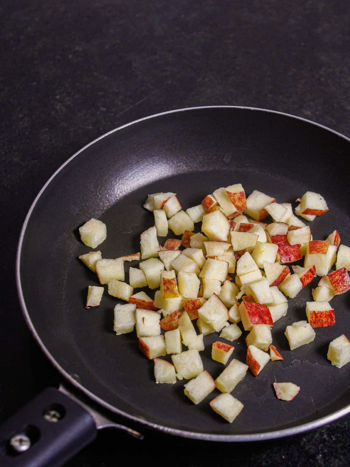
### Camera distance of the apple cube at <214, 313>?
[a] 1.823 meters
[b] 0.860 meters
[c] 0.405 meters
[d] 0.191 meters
[c] 0.405 meters

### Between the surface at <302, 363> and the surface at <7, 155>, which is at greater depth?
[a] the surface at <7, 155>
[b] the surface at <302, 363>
[a] the surface at <7, 155>

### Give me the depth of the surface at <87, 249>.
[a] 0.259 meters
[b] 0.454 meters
[b] 0.454 meters

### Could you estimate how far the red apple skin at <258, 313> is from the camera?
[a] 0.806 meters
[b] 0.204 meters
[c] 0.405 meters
[c] 0.405 meters

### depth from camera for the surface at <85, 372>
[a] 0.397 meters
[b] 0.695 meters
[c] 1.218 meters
[a] 0.397 meters

